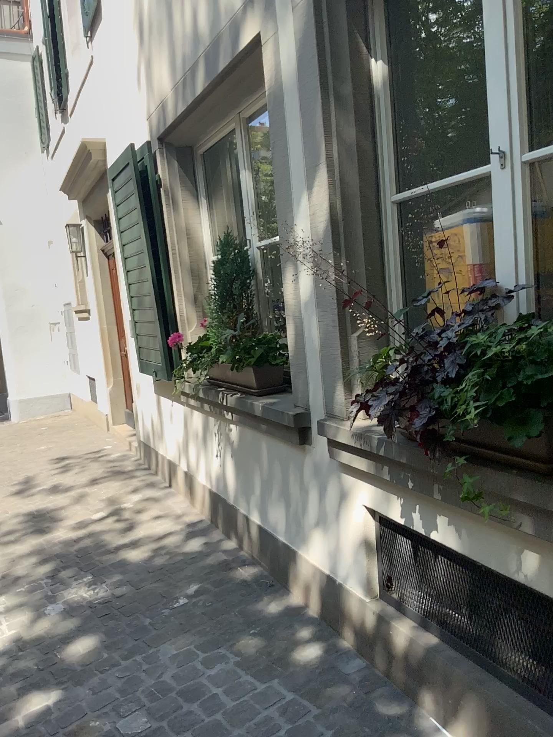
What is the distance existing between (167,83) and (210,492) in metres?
2.41

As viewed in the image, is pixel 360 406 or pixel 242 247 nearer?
pixel 360 406

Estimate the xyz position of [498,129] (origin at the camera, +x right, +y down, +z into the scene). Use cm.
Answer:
(59, -64, 165)

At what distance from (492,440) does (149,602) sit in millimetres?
2013

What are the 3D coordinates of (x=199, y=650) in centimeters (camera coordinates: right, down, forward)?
(-32, 114, 246)

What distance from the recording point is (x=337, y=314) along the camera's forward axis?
223cm

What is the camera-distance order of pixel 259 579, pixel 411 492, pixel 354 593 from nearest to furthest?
pixel 411 492
pixel 354 593
pixel 259 579

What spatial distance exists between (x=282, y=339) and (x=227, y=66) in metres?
1.27

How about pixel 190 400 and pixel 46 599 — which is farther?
pixel 190 400

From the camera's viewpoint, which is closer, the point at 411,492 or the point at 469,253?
the point at 411,492

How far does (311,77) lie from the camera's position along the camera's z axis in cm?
212

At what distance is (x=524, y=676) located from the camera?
5.47ft

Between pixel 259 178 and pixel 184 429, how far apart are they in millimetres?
1821

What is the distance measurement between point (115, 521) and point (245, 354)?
1.71 m

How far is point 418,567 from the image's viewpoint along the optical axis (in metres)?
2.00

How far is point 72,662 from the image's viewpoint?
8.18 feet

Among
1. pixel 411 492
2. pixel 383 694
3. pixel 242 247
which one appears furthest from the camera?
pixel 242 247

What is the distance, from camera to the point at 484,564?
65.4 inches

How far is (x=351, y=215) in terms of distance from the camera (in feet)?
7.04

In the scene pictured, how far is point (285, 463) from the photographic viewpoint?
277cm

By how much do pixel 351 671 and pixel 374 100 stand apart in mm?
2010

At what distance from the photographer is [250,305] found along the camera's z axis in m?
3.23

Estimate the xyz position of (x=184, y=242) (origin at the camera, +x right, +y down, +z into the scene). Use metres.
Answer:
(-0.60, -0.81, 3.98)
